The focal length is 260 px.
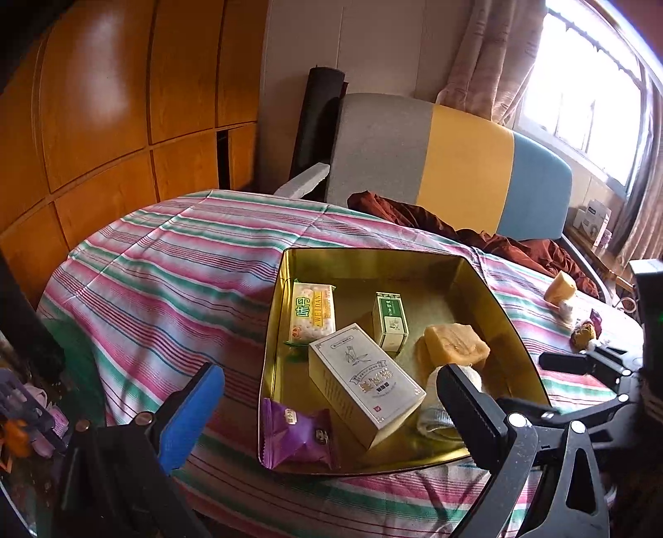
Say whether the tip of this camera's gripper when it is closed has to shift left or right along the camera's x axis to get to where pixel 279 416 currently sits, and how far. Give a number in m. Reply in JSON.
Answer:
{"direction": "left", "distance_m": 0.038}

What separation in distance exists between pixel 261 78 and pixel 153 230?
113.1cm

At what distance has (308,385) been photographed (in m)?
0.240

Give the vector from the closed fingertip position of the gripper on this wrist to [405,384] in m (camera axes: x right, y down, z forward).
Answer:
(0.059, 0.040, 0.054)

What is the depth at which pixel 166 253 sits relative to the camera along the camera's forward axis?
39.8 cm

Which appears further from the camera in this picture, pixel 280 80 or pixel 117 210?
pixel 280 80

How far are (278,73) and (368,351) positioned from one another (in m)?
1.441

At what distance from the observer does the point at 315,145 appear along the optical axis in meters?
1.006

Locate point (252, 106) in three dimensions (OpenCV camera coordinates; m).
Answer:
(-0.401, -0.952, 1.029)

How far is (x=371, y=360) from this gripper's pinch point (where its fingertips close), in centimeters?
8.4

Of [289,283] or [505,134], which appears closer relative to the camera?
[289,283]

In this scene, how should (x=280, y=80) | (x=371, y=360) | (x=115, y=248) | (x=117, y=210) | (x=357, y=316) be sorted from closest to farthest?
(x=371, y=360) → (x=357, y=316) → (x=115, y=248) → (x=117, y=210) → (x=280, y=80)

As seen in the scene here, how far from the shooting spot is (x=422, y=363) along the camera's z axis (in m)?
0.267

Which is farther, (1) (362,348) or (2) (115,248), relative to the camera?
(2) (115,248)

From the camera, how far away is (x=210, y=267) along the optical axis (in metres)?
0.377

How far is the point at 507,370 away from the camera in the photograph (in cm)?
24.4

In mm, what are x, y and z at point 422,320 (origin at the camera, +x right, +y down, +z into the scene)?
(122, 41, 319)

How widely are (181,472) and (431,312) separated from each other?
35.0 cm

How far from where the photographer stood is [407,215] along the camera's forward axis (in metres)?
0.617

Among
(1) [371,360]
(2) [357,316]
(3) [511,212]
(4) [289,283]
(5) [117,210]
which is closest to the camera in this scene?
(1) [371,360]

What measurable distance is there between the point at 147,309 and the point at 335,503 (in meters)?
0.326

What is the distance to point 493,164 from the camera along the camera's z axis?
78.4cm

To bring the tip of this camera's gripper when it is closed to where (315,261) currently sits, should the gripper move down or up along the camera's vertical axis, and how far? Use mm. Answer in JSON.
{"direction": "up", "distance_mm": 73}

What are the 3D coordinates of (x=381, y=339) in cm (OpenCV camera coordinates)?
(5.4, 5.3, 26.2)

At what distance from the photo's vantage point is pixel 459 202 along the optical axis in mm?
894

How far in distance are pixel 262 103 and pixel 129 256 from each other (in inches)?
46.31

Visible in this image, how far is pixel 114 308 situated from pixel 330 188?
0.929m
